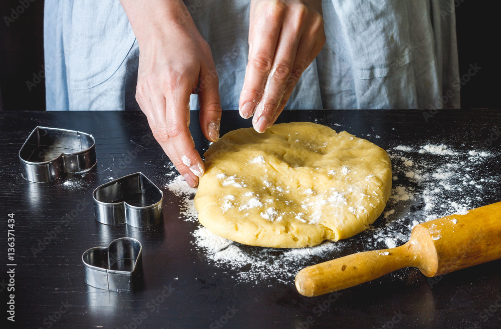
Which one's longer overall, the yellow dough near (292, 185) or the metal cookie cutter near (56, 153)? The yellow dough
I want to know how far the yellow dough near (292, 185) is from the camera. (Unit: metres) 0.546 meters
How far apart, point to point, are the yellow dough near (292, 185) and the metal cookie cutter near (56, 153) (metres)? 0.257 meters
